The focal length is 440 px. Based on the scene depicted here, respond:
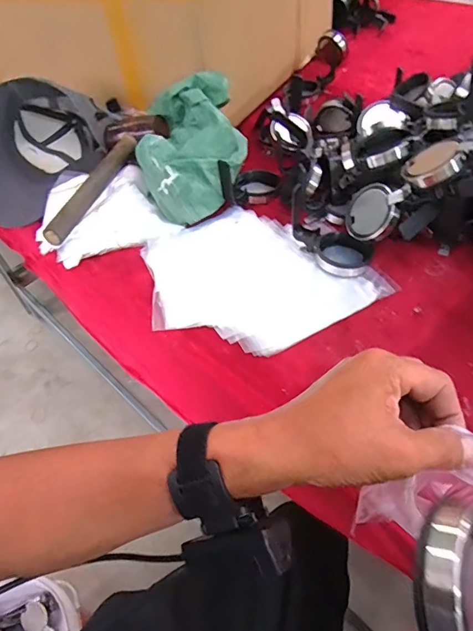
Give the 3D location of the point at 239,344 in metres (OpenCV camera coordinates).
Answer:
(0.003, 0.033, 0.490)

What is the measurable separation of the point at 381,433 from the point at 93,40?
1226 mm

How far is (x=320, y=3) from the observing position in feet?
3.20

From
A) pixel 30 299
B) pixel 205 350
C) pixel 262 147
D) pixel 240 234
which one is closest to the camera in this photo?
pixel 205 350

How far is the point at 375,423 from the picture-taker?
0.24 metres

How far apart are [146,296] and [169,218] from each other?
0.455ft

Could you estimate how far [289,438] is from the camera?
25.1 cm

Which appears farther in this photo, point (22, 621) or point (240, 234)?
point (22, 621)

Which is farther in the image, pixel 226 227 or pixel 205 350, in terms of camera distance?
pixel 226 227

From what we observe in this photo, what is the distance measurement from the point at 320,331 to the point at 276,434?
25.0 centimetres

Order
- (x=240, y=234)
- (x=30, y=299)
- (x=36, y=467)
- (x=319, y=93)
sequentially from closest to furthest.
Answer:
(x=36, y=467)
(x=240, y=234)
(x=319, y=93)
(x=30, y=299)

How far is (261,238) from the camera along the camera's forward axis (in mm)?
591

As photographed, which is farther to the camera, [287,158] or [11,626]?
[11,626]

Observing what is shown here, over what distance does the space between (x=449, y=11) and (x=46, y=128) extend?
105.4 centimetres

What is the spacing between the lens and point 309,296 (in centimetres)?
52.4

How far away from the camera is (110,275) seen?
0.59m

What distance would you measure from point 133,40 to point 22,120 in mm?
222

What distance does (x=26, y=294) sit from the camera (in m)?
1.32

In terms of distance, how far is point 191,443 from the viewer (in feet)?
0.91

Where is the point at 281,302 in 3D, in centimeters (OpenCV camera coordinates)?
(5.3, -1.6, 52.1)

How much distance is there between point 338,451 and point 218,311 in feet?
0.99

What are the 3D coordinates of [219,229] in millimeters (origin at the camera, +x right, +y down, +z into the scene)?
(-25, -123, 623)

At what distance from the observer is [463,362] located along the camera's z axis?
0.46 meters
